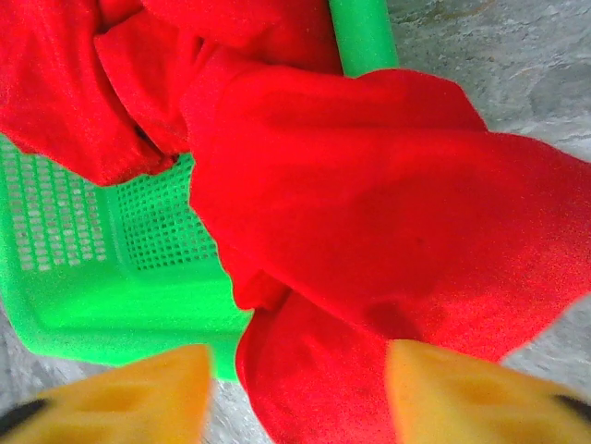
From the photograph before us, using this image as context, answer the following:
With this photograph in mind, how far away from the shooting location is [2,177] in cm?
32.3

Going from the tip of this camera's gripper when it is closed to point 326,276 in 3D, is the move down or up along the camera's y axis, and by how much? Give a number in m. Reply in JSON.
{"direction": "up", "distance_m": 0.021}

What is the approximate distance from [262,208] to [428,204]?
1.93 inches

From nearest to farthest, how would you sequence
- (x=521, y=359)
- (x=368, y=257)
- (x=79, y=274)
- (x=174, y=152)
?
(x=368, y=257), (x=521, y=359), (x=174, y=152), (x=79, y=274)

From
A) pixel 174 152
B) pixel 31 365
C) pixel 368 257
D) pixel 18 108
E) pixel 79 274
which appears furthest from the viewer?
pixel 31 365

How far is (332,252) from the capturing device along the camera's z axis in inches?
3.89

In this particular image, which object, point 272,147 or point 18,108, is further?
point 18,108

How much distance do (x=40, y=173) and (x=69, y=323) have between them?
0.152 metres

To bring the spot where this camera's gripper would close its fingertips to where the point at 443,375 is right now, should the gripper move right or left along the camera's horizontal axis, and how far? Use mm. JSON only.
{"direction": "right", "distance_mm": 28}

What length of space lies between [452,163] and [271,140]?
52 millimetres

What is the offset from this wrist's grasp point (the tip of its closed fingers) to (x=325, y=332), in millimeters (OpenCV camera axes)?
(8, -2, 15)

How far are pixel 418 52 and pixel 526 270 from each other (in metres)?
0.138

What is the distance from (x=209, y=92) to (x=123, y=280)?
0.293m

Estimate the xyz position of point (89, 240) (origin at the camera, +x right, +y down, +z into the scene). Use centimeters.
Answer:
(-21.0, 1.8, 36.1)

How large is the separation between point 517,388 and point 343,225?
0.052 meters

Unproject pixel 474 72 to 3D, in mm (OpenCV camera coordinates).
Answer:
(84, -71, 170)

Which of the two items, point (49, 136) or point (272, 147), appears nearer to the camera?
point (272, 147)

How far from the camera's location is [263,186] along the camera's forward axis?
0.370ft

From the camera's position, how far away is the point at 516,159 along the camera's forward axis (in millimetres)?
86

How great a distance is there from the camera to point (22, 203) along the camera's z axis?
329mm

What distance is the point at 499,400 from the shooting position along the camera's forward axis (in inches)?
2.66

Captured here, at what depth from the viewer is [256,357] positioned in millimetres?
128

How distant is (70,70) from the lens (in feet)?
0.744

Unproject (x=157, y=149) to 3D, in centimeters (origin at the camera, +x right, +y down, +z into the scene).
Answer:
(-10.1, -5.3, 26.0)

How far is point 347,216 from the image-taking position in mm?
98

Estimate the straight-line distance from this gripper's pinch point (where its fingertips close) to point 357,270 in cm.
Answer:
2.7

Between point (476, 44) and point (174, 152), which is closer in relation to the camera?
point (476, 44)
